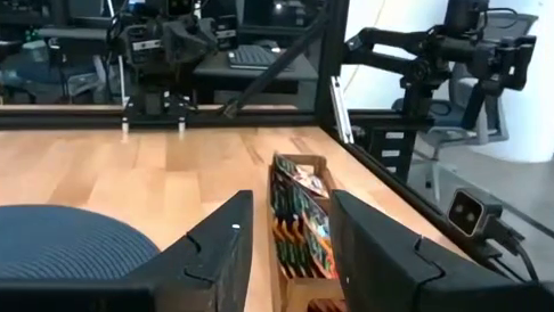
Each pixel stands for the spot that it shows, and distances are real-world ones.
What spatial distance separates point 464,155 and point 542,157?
62.3cm

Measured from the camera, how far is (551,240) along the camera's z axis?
1885 mm

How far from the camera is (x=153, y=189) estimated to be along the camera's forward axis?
1.638ft

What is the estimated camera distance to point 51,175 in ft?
1.670

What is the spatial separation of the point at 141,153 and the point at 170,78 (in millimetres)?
176

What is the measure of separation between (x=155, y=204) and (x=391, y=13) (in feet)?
10.064

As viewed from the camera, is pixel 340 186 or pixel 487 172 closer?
pixel 340 186

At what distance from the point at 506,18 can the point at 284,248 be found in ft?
7.768

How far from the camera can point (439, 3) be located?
311.7 centimetres

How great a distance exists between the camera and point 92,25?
1.051 m

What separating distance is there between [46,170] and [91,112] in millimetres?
246

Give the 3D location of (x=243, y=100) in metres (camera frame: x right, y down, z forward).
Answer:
(-0.070, -0.113, 0.749)

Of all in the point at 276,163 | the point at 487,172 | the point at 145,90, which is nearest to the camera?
the point at 276,163

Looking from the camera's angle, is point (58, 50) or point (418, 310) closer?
point (418, 310)

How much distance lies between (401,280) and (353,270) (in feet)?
0.076

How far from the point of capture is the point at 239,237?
7.5cm

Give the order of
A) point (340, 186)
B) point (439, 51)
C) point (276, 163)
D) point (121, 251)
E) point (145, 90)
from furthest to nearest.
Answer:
point (439, 51)
point (145, 90)
point (340, 186)
point (276, 163)
point (121, 251)

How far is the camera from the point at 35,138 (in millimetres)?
630

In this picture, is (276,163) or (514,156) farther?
(514,156)

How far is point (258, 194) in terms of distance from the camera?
1.688 feet

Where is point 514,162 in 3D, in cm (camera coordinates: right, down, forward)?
(177.1, 4.5, 281.8)

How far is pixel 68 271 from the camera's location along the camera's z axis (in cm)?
33.8

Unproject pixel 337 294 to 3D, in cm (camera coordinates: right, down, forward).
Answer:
(4.3, 9.8, 26.6)
